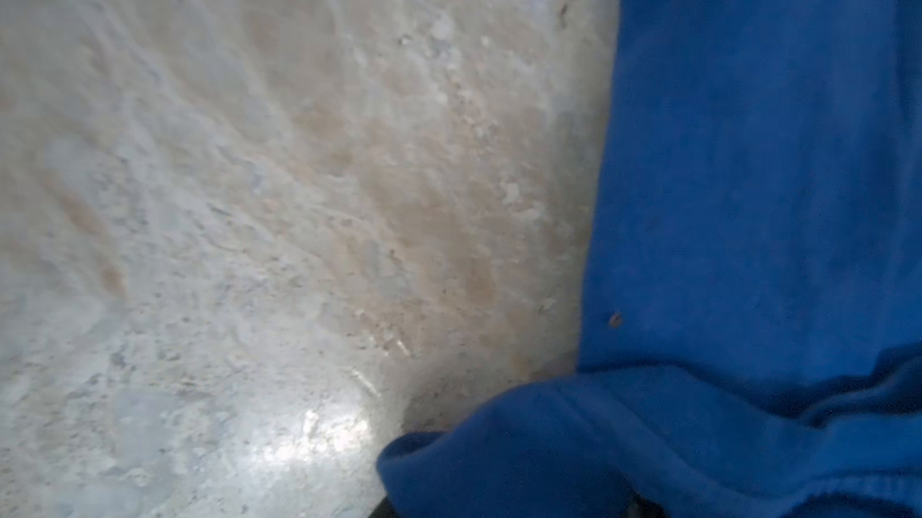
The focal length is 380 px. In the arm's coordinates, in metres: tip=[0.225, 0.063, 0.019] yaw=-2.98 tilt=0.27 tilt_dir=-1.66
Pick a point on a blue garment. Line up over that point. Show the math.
Blue garment: pixel (821, 389)
Spot straight below the gripper: (501, 480)
Error right in the image ≈ 0.076 m
Error up in the image ≈ 0.029 m
Image right, in the arm's axes = (cos(yaw), sin(yaw)) = (cos(-2.98), sin(-2.98)) = (-0.987, -0.161)
Image up, in the arm's axes = (-sin(yaw), cos(yaw)) = (0.161, -0.987)
Move = error right * image right + error up * image up = 0.076 * (-0.987, -0.161) + 0.029 * (0.161, -0.987) = (-0.070, -0.041) m
Goal = tip + move = (0.225, 0.063) + (-0.070, -0.041) = (0.155, 0.022) m
Distance to move = sqrt((-0.070)^2 + (-0.041)^2) = 0.081 m
Already lined up (within 0.02 m)? 0.081 >= 0.02, so no
